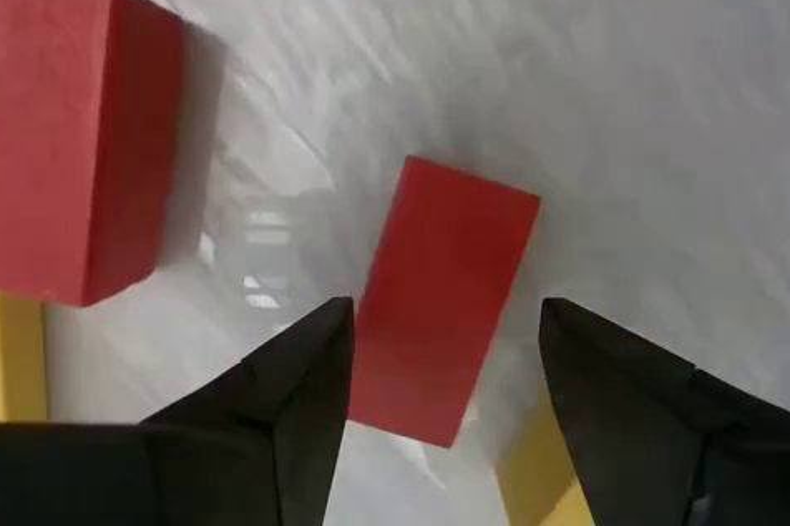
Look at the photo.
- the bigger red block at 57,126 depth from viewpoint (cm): 9.6
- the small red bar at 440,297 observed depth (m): 0.111
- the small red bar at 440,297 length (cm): 5.8
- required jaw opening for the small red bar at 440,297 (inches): 1.1
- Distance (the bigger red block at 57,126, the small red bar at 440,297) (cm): 7.9
